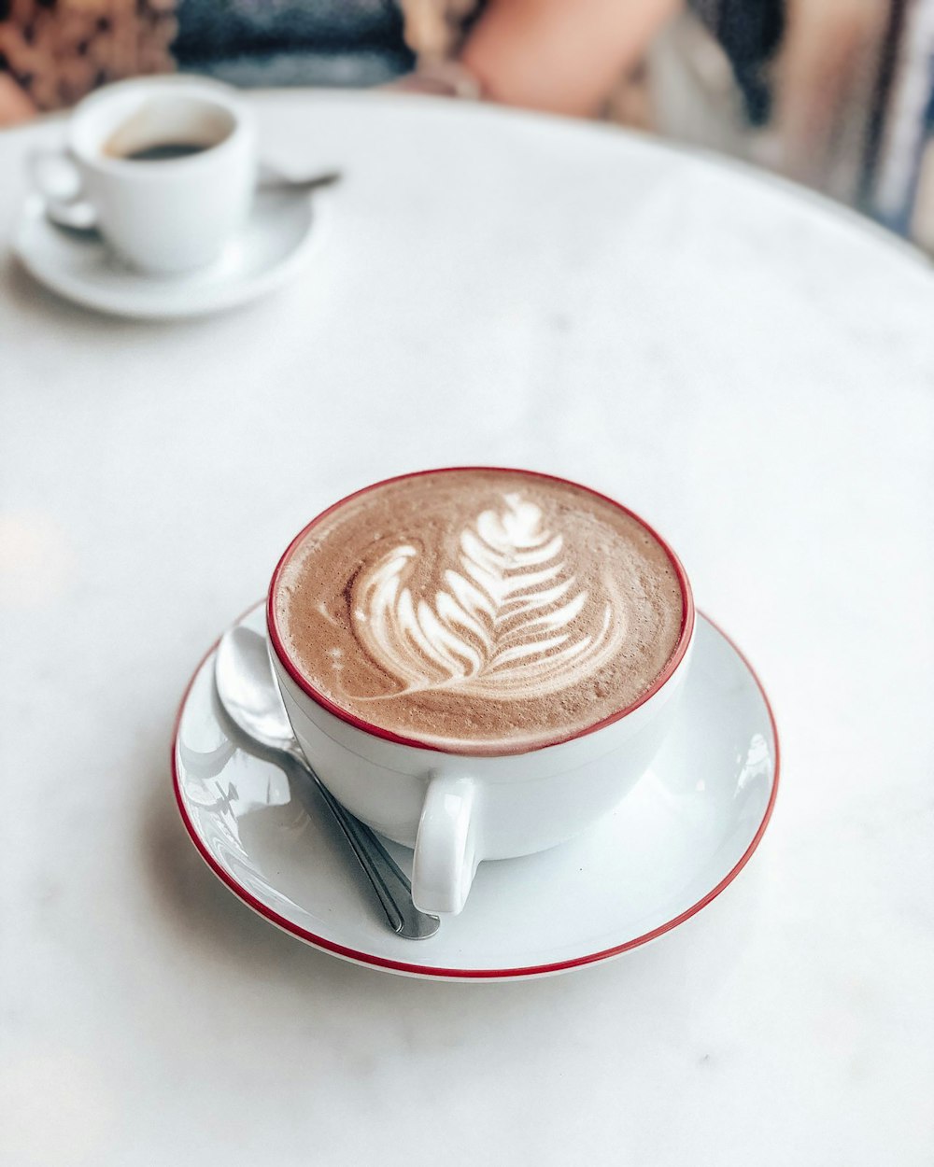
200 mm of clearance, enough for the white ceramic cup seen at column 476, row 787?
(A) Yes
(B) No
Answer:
(A) Yes
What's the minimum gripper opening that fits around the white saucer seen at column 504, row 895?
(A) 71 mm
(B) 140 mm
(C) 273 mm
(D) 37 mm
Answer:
(B) 140 mm
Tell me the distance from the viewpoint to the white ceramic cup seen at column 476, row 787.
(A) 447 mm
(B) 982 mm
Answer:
(A) 447 mm
